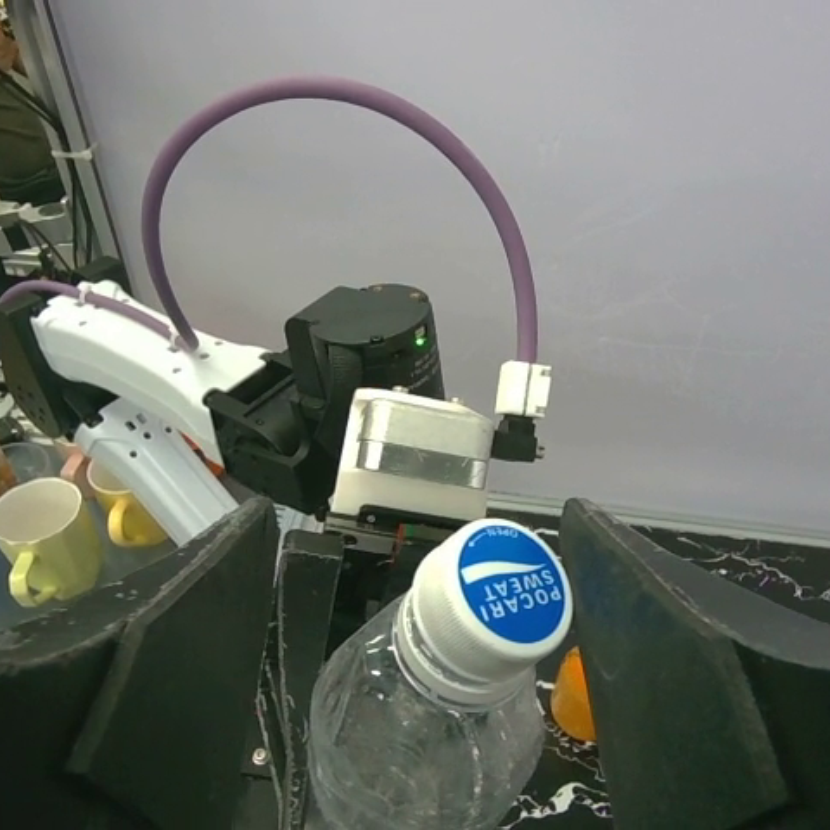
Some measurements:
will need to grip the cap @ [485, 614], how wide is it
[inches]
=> 1.1
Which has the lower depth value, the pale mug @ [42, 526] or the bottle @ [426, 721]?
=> bottle
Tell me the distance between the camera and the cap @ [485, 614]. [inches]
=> 5.1
